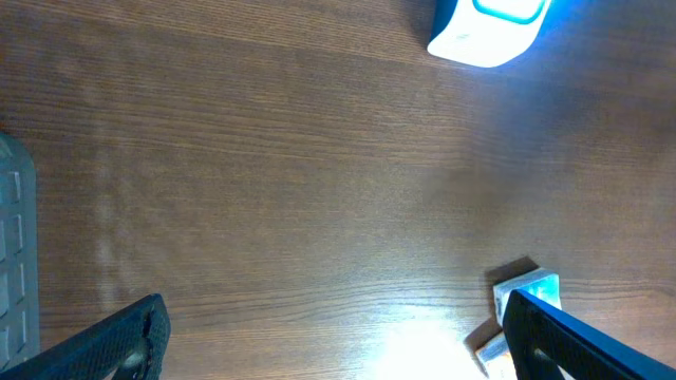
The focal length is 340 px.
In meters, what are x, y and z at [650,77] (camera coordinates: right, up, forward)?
(0.399, 0.146, 0.437)

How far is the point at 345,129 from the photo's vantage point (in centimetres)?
35.0

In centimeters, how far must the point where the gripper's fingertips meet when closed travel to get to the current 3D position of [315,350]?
30.6

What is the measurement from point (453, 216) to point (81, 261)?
0.373m

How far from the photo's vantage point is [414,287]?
0.388 m

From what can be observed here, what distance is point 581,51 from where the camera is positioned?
407 millimetres

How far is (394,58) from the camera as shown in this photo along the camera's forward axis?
353 mm

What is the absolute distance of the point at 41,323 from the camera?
303 mm

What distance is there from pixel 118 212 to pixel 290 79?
0.658ft

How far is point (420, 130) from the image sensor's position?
14.54 inches

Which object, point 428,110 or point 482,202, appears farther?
point 482,202

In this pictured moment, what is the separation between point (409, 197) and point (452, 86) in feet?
0.429

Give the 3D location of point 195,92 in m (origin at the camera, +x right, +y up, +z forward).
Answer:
(-0.132, 0.090, 0.313)

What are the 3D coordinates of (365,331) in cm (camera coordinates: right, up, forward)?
(2.9, -15.6, 37.9)

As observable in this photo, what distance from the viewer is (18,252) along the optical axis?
26.7 centimetres

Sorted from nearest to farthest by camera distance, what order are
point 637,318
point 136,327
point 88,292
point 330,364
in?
1. point 136,327
2. point 88,292
3. point 330,364
4. point 637,318

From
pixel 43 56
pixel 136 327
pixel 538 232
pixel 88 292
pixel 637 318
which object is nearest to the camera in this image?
pixel 136 327

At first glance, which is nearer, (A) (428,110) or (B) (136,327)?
(B) (136,327)

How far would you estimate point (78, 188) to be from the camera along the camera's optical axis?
299 mm

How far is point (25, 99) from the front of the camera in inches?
11.16

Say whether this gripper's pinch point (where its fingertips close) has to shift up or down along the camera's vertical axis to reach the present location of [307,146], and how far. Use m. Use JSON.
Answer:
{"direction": "up", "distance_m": 0.078}

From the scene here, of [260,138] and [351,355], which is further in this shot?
[351,355]

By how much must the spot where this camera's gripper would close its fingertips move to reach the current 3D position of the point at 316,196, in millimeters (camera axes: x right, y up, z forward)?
(-23, 28, 255)

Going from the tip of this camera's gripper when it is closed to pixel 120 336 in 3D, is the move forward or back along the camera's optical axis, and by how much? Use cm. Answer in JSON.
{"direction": "back", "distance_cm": 1.7}

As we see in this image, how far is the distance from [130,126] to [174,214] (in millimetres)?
88

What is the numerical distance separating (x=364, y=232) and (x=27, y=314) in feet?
0.992

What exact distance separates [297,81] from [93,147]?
7.52 inches
